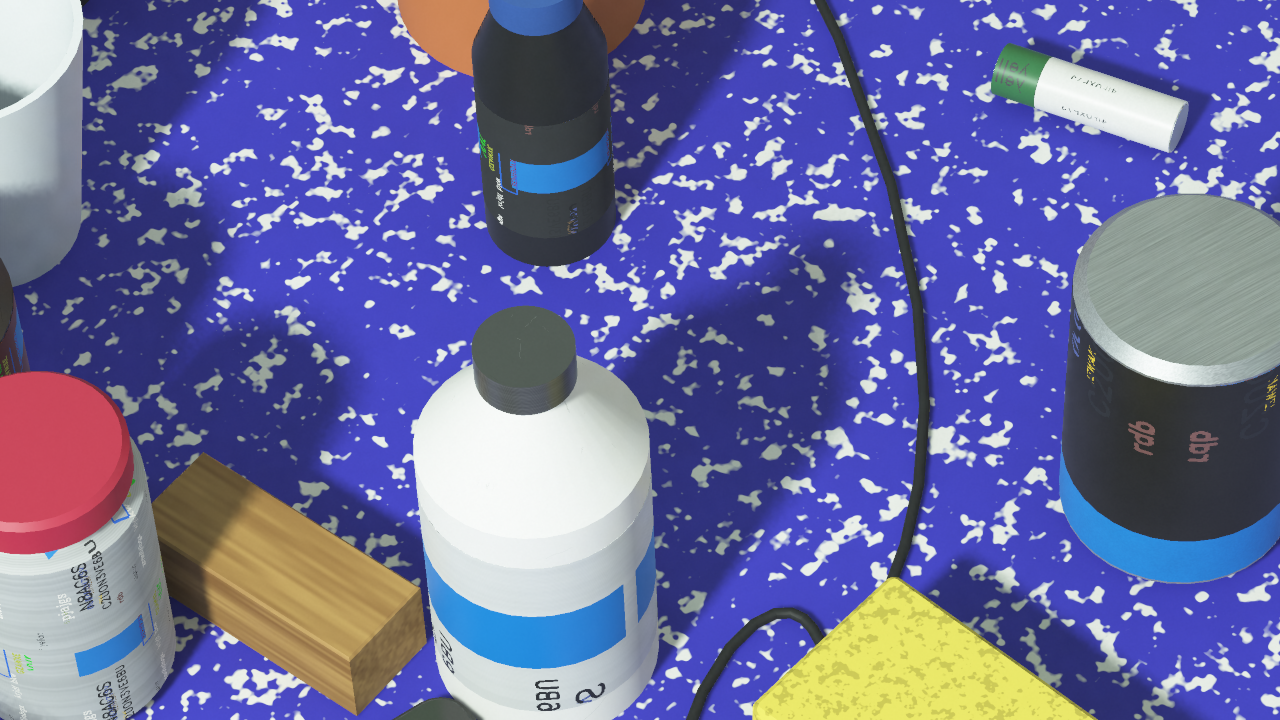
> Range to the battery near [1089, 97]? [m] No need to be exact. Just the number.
1.6
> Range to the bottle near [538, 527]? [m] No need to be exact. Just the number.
1.4
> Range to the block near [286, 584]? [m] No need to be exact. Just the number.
1.4
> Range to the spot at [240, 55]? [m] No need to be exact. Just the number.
1.6
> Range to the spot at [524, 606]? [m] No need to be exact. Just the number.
1.4
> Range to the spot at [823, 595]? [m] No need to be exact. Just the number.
1.5
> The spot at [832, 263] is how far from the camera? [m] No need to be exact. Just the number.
1.6
